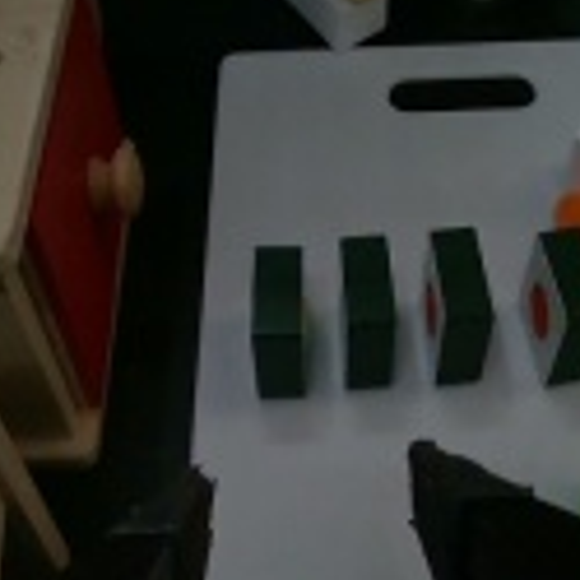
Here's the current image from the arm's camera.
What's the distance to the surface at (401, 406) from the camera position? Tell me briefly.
It's roughly 314 millimetres from the lens.
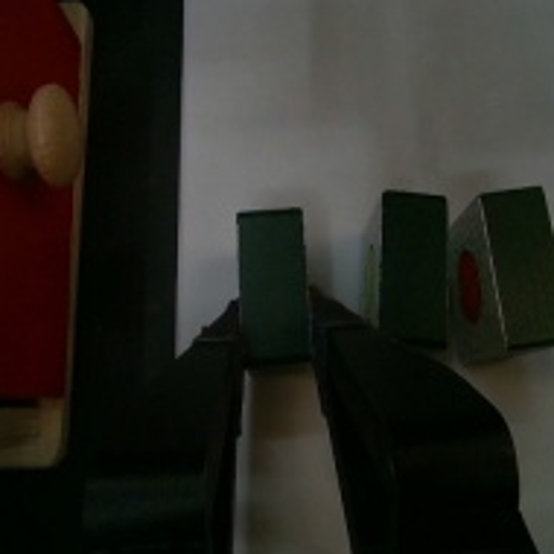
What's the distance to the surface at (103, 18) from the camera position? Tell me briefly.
It's roughly 197 millimetres from the lens.
